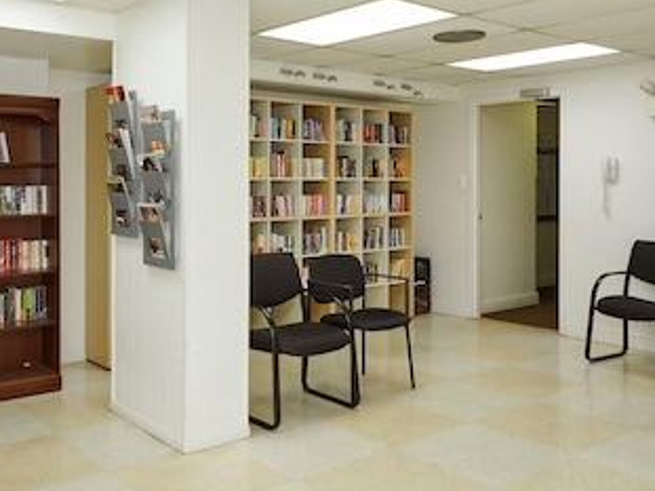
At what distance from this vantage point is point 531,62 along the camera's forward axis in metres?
6.03

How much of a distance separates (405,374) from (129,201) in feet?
8.17

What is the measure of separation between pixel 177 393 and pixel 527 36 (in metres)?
3.31

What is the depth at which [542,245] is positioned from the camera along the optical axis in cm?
958

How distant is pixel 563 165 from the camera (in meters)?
6.70

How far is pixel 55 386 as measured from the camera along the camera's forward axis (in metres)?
4.83

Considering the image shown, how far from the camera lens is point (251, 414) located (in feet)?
14.6

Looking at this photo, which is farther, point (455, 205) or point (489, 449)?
point (455, 205)

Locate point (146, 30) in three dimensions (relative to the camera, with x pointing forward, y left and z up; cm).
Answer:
(390, 103, 122)

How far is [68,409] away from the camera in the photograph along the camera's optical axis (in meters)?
4.48

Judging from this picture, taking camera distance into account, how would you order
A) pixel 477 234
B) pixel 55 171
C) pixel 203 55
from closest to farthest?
pixel 203 55 < pixel 55 171 < pixel 477 234

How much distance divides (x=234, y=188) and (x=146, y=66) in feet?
2.87

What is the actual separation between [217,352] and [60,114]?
2295 millimetres

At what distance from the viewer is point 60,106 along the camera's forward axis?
480 centimetres

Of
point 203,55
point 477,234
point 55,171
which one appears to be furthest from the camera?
point 477,234

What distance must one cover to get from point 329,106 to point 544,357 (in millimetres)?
2856

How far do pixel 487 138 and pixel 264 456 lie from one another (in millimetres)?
4738

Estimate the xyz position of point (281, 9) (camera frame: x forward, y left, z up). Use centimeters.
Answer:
(411, 28, 140)

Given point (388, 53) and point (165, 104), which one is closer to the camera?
point (165, 104)

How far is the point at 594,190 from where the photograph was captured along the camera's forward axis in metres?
6.51

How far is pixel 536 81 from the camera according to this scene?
267 inches

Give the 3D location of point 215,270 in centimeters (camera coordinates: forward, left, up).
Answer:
(384, 60, -13)

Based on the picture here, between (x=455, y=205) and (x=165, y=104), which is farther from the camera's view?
(x=455, y=205)
